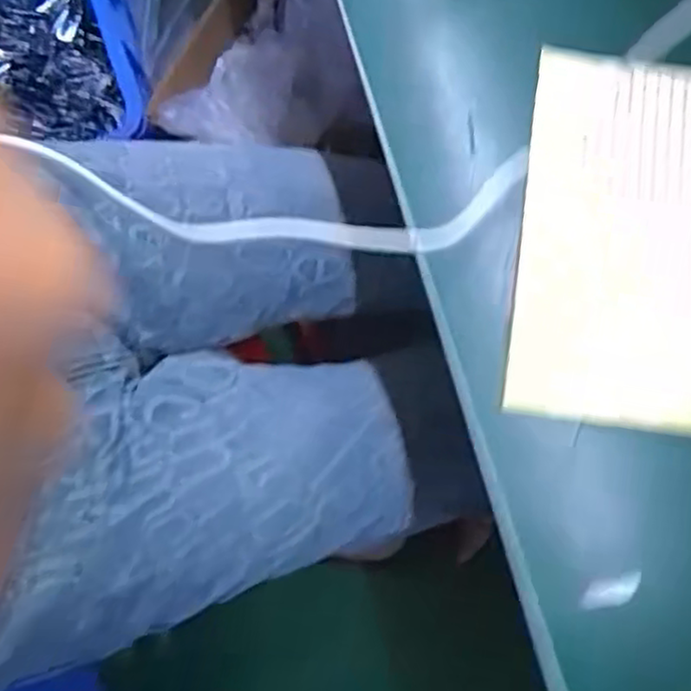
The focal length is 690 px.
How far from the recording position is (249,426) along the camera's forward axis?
49.2 cm

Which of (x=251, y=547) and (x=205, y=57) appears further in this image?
(x=205, y=57)

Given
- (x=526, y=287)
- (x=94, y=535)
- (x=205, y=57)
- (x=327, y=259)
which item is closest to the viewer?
(x=526, y=287)

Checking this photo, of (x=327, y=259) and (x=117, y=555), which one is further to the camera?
(x=327, y=259)

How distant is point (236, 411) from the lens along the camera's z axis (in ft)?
1.635

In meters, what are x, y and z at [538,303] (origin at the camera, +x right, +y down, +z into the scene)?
(0.097, -0.022, 0.334)

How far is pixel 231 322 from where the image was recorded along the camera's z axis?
525 millimetres

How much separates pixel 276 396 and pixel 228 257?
4.09 inches

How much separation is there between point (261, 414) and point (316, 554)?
10.4 cm

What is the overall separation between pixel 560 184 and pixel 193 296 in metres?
0.269

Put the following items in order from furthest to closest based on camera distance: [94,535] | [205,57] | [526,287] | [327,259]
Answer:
[205,57] → [327,259] → [94,535] → [526,287]

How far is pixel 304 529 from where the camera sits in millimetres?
490

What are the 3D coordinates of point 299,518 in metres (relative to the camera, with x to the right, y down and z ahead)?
(-0.026, 0.111, 0.483)

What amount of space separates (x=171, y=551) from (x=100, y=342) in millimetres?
137

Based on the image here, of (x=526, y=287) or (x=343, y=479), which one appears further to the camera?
(x=343, y=479)

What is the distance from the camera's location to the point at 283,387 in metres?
0.524

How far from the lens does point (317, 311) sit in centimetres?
54.2

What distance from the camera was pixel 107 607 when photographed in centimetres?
46.0

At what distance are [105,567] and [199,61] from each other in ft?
2.552

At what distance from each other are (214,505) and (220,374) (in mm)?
100

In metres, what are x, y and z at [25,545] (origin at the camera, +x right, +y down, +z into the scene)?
(-0.173, 0.109, 0.448)

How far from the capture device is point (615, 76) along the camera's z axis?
0.332 m

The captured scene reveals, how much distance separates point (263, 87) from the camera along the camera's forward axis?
31.98 inches
